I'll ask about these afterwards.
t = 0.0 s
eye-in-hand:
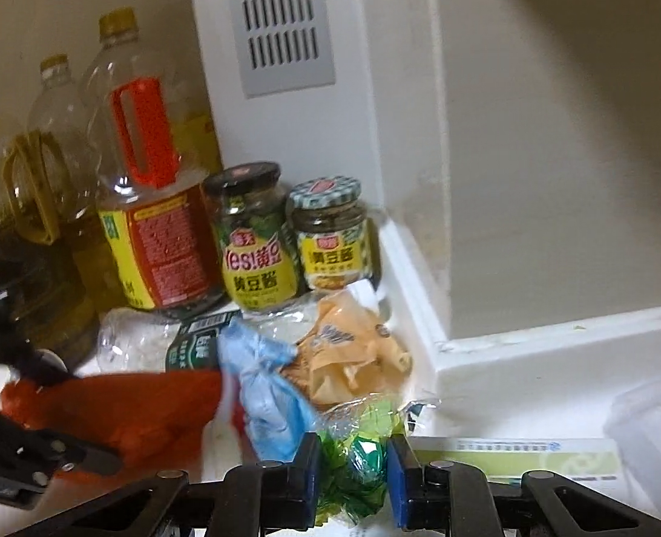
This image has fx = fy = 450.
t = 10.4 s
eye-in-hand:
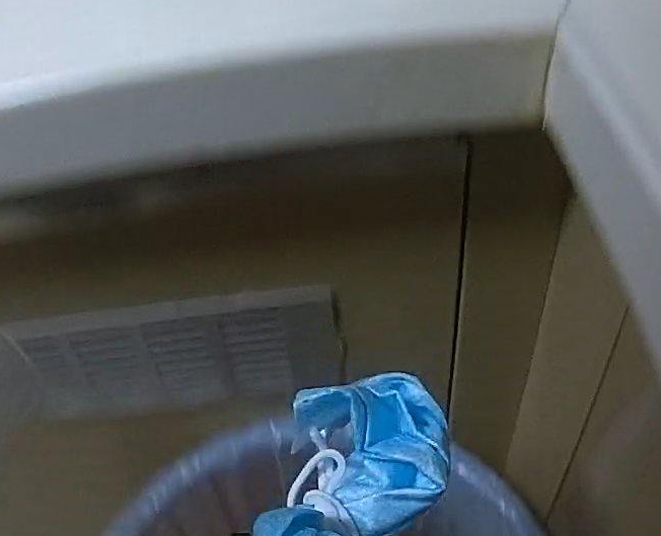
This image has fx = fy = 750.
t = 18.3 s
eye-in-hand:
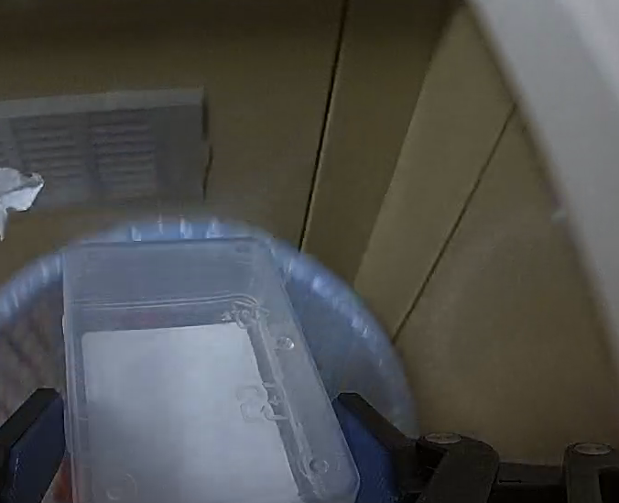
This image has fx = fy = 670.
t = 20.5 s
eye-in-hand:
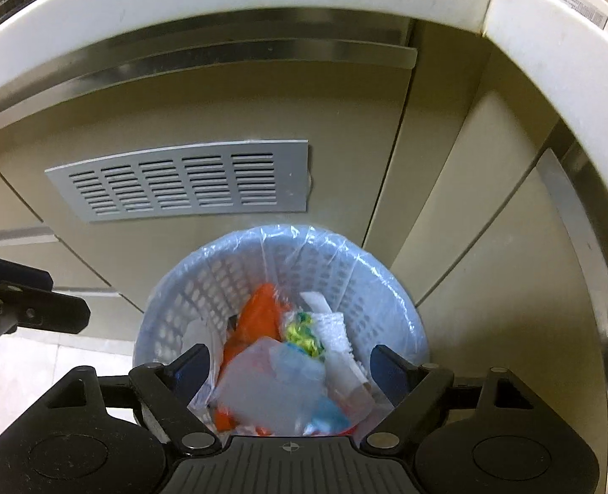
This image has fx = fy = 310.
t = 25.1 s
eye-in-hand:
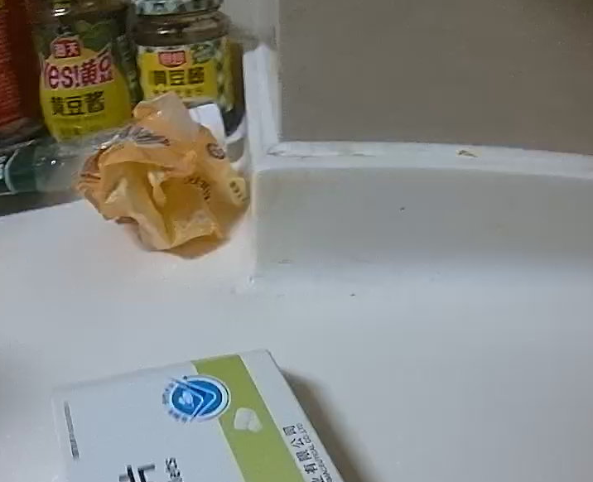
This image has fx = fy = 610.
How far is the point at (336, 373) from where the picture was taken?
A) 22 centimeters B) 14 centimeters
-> A) 22 centimeters
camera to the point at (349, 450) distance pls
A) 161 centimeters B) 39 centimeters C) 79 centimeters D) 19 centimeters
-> D) 19 centimeters
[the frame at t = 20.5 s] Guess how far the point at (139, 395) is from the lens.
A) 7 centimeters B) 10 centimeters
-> A) 7 centimeters
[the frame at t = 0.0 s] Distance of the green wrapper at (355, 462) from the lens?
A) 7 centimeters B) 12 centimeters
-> B) 12 centimeters
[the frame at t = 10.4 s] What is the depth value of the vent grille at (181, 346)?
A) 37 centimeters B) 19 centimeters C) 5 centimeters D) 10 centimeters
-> A) 37 centimeters
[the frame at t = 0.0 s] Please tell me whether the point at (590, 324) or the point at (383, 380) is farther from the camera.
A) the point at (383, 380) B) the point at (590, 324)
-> A) the point at (383, 380)
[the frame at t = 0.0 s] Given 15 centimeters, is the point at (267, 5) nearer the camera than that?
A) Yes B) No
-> B) No
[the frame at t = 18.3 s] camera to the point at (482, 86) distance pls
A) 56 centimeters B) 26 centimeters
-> B) 26 centimeters
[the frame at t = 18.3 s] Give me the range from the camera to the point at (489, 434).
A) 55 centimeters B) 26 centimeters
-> B) 26 centimeters
